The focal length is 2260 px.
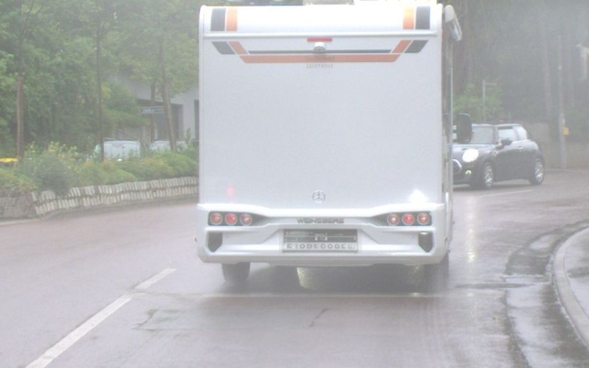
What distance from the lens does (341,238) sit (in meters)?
19.9

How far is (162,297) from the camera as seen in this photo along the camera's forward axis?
20066 mm

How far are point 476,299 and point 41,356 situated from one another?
557 centimetres

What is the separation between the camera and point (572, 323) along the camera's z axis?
1719 centimetres

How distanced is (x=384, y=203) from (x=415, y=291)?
0.81 meters

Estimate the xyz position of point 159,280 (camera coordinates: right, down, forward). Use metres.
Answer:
(-1.32, 0.94, 22.11)

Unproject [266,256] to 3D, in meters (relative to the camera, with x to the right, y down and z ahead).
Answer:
(-0.24, 0.63, 19.89)

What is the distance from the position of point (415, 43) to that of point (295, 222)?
1882 millimetres

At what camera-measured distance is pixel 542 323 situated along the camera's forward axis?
16779 millimetres

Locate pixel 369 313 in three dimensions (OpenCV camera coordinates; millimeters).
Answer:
(656, 1130, 19846)

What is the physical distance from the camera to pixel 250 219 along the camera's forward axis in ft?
65.5

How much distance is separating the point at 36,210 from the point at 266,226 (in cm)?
1653

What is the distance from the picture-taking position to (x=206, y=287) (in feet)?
66.4

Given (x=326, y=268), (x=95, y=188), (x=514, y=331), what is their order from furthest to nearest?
(x=95, y=188), (x=326, y=268), (x=514, y=331)

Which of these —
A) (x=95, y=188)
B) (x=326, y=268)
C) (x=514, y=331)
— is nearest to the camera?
(x=514, y=331)

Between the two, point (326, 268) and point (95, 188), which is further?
point (95, 188)

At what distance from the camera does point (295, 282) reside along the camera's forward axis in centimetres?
1995

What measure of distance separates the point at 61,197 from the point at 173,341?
2044cm

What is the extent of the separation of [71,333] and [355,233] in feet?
12.7

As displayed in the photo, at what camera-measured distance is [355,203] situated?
65.3ft

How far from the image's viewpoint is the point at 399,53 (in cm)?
1982
